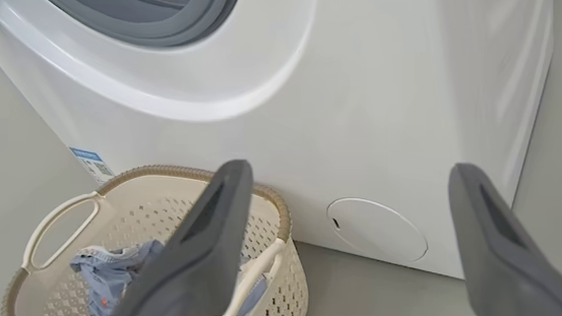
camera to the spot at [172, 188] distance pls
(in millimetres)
The distance between the lens and the spot at [172, 188] is 617 mm.
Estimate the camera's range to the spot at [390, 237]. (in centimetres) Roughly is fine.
In this image, the depth of the spot at [390, 237] is roughly 49 cm.
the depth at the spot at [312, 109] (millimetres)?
From the viewpoint of this photo, the spot at [312, 109] is 403 mm away.
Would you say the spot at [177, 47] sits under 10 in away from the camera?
No.
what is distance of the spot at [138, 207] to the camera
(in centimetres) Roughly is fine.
Along the camera's viewing axis, the spot at [138, 207] is 64 cm out.
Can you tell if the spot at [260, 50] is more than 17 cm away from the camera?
Yes.
